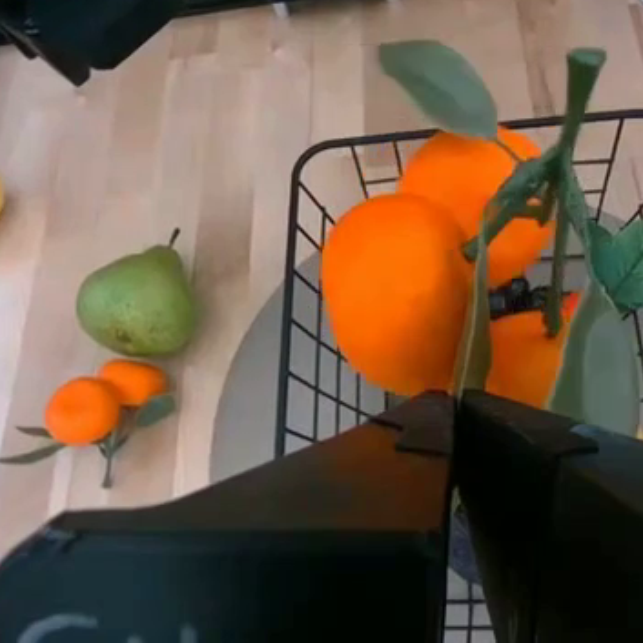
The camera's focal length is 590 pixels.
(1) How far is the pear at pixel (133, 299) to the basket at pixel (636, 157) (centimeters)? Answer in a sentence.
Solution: In the real scene, the pear at pixel (133, 299) and the basket at pixel (636, 157) are separated by 38.5 cm, point to point.
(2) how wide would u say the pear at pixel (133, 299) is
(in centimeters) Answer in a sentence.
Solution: The true width of the pear at pixel (133, 299) is 7.9 cm.
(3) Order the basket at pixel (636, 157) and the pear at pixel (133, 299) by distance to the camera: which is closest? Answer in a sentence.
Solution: Of the basket at pixel (636, 157) and the pear at pixel (133, 299), nearest the camera position is the pear.
